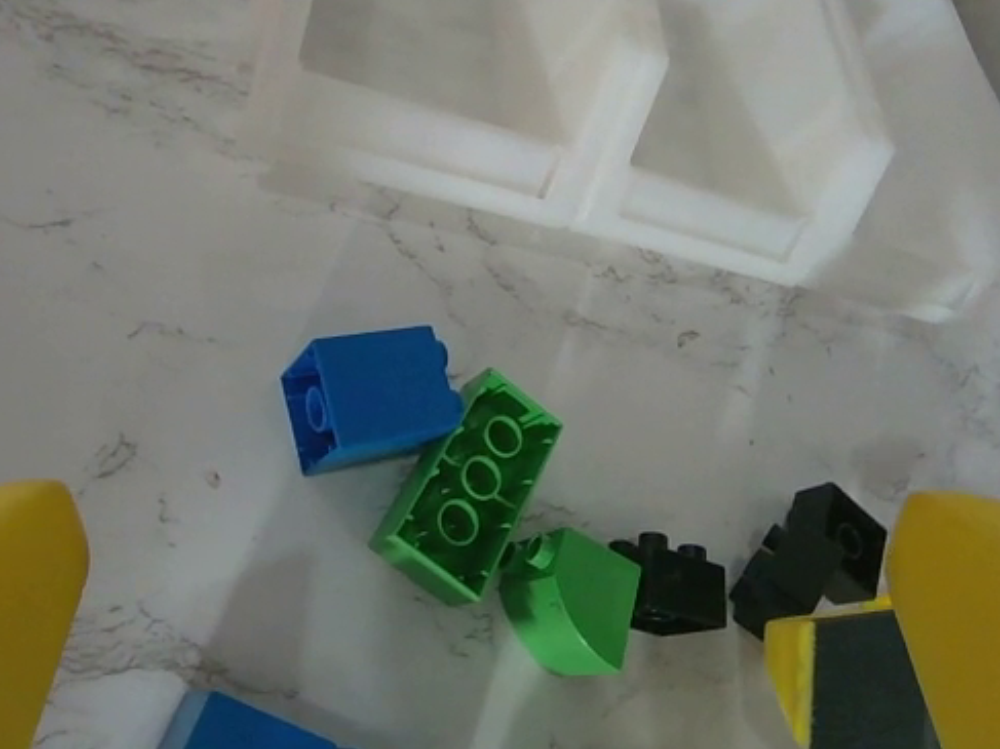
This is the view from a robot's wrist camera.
Q1. Given the gripper's current pointing direction, how far ahead of the fingertips is the upturned green brick at pixel (471, 487) in mm? A rough figure will do. Reply in plain English.
A1. 115 mm in the pointing direction.

Q2. how far forward along the approach axis is the blue brick at pixel (368, 395) relative to the finger tips
Use mm. A rough figure will do. Reply in plain English.
A2. 108 mm forward.

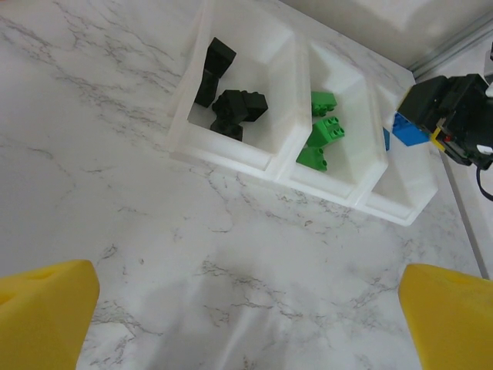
Q3. Given the gripper's current pointing direction, how far ahead of the fingertips is the white tray at pixel (323, 190) in mm? A rough figure will do. Reply in plain English.
A3. 236 mm in the pointing direction.

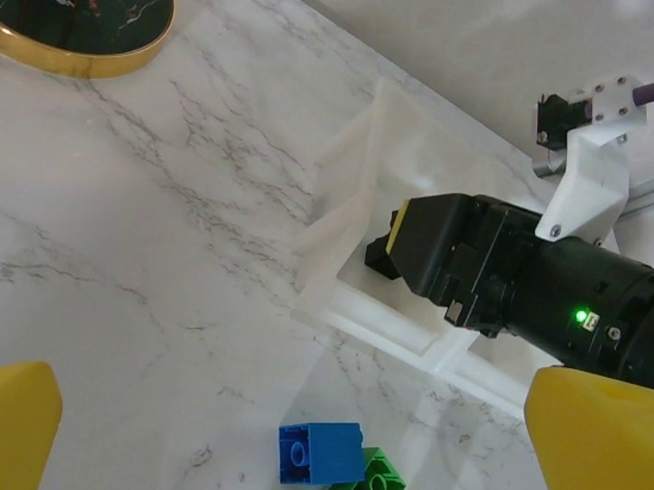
Q4. Given the gripper's current pointing direction, how far ahead of the fingertips is the blue lego in mm? A rough figure will do. Reply in plain English.
A4. 99 mm in the pointing direction.

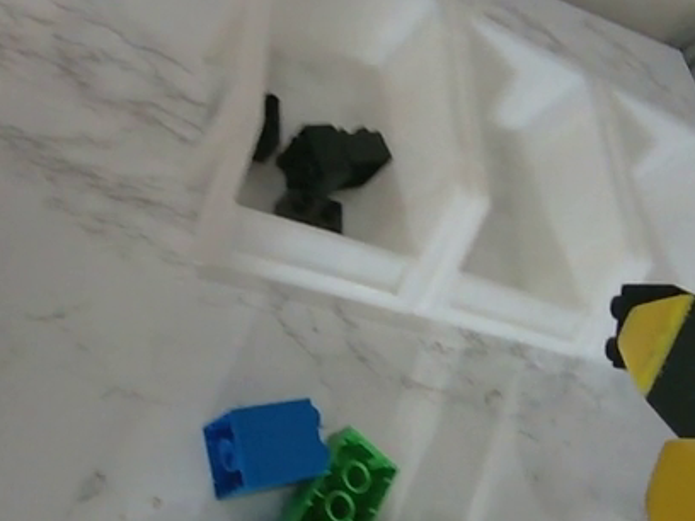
Q5. Given the gripper's current pointing direction, how far ahead of the fingertips is the legos in mm? A rough figure will do. Reply in plain English.
A5. 130 mm in the pointing direction.

